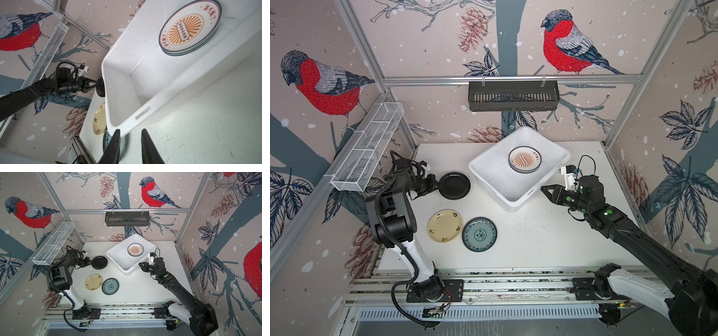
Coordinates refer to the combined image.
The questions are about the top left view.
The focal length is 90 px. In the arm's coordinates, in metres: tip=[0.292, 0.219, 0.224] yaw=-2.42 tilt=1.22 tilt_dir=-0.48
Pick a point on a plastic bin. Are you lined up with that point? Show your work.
Plastic bin: at (127, 85)
Spot straight below the gripper: (191, 141)
Error right in the picture: about -0.176 m
Error up in the picture: about 0.204 m
Picture right, in the arm's axes = (cos(yaw), sin(yaw)) = (cos(-2.42), sin(-2.42)) = (-0.751, -0.661)
Picture up, in the arm's axes = (-sin(yaw), cos(yaw)) = (0.661, -0.751)
Move = error right * picture right + error up * picture up = -0.176 * (-0.751, -0.661) + 0.204 * (0.661, -0.751) = (0.267, -0.037) m
New position = tip + move = (0.292, 0.219) + (0.267, -0.037) = (0.559, 0.182) m
Distance to move = sqrt(0.267^2 + (-0.037)^2) = 0.270 m
Lined up (within 0.02 m)? 0.270 >= 0.02, so no
